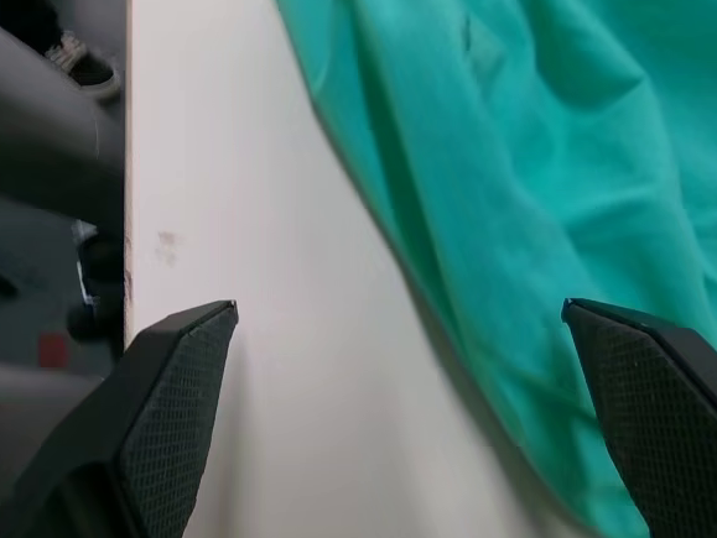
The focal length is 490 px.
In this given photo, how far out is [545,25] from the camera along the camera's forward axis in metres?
0.155

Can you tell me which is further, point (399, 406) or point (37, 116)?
point (37, 116)

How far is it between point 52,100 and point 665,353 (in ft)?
1.264

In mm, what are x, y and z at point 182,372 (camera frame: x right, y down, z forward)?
(-27, 16, 75)

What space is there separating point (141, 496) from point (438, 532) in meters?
0.085

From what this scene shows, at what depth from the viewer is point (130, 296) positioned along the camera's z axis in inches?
5.05

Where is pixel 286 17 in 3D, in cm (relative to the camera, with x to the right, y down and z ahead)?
(-2.4, -8.3, 15.9)

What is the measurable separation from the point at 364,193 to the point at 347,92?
0.030 metres

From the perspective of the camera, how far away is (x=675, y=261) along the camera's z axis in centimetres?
12.2

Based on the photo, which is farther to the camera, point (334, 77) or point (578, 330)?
point (334, 77)

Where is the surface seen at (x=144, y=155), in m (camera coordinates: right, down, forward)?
(-0.062, -0.033, 0.141)

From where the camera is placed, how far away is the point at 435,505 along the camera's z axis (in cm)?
12.2

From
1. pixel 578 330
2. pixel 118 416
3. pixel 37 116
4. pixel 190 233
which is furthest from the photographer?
pixel 37 116

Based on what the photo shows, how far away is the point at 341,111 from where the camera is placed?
0.473 ft

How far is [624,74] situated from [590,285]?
7.5 centimetres

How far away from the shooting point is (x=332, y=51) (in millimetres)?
145

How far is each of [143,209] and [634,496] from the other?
0.429ft

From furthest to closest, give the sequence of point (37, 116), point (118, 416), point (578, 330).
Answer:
point (37, 116), point (578, 330), point (118, 416)

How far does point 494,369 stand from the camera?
112 millimetres

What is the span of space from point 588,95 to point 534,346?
8.3cm

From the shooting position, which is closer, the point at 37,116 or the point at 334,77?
the point at 334,77

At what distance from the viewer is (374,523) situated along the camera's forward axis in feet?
0.388

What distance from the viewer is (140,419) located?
61mm
